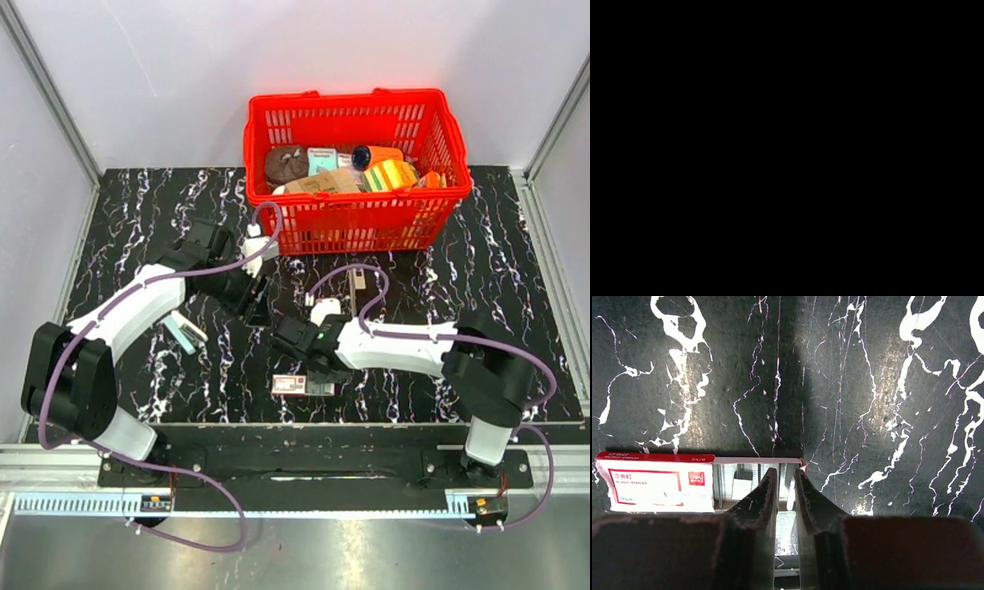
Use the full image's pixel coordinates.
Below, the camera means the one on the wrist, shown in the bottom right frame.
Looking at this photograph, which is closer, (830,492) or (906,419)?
(906,419)

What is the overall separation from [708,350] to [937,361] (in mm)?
133

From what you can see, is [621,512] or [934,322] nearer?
[934,322]

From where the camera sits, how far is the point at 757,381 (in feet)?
0.455

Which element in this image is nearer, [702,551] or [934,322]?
[702,551]

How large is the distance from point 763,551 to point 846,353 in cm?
11.5

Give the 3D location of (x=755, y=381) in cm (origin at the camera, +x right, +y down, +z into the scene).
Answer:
(-2.0, -3.7, 13.9)

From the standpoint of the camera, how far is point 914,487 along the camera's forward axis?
18.4 centimetres

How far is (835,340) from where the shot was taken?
13.2 centimetres

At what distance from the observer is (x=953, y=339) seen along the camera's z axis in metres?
0.138

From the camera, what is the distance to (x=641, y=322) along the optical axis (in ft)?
0.396

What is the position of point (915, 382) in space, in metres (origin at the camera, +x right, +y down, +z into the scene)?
(0.077, -0.039, 0.147)

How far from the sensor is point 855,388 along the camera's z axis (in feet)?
0.477

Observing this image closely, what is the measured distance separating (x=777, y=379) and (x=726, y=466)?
0.210 feet

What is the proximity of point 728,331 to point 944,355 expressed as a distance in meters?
0.126

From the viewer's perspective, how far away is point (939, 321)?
133mm

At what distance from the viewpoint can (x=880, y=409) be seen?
0.502 ft
